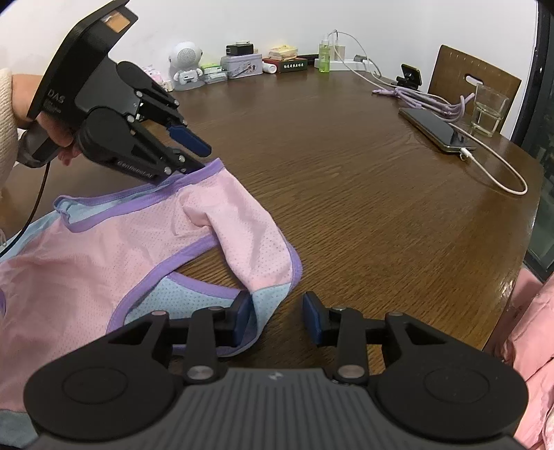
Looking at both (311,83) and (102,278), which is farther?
(311,83)

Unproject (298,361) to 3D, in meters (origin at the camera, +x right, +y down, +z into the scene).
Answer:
(0.014, 0.079, 0.144)

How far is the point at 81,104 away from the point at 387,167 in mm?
322

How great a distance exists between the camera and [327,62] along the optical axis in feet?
2.137

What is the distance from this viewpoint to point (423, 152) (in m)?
0.327

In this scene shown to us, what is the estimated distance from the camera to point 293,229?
0.220 meters

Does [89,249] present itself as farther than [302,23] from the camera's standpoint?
No

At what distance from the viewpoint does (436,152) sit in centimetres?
33.1

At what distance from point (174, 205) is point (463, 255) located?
10.76 inches

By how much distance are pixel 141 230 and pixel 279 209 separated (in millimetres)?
127

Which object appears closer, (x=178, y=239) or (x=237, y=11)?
(x=178, y=239)

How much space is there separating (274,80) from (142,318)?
0.659m

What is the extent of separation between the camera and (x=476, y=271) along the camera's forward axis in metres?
0.182

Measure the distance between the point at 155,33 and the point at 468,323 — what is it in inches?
32.36

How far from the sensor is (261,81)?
1.907 ft

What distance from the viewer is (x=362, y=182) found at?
268mm

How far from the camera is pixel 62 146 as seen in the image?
0.167 meters

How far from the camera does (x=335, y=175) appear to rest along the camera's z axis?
27.7 cm

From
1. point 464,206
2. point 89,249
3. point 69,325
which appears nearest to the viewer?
point 69,325

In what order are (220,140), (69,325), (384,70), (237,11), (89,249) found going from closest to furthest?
(69,325) → (89,249) → (220,140) → (237,11) → (384,70)

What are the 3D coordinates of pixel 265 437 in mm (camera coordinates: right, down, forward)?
(-2, 38, 36)

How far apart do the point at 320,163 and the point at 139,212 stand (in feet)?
0.671

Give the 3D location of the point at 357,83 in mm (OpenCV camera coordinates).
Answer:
(211, -388, 574)
